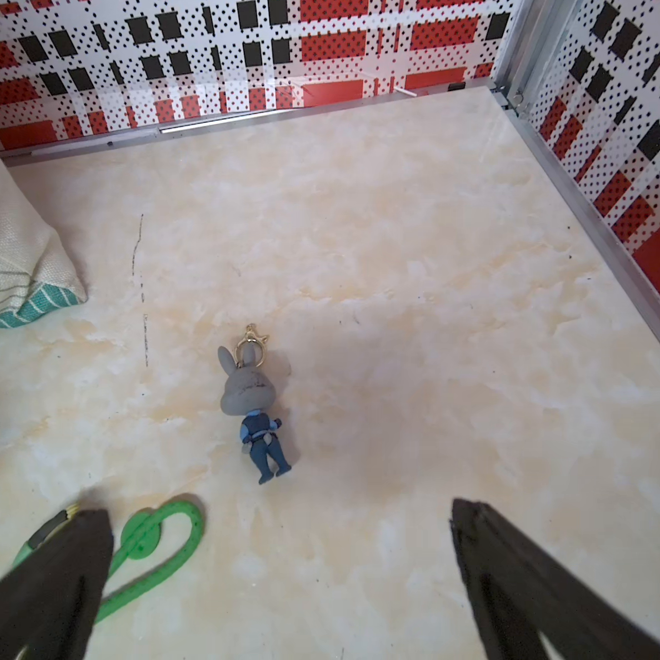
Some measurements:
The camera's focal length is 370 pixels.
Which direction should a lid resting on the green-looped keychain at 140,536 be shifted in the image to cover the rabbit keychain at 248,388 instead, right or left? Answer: right
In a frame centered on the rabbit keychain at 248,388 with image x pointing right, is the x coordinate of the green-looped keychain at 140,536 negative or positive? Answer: negative
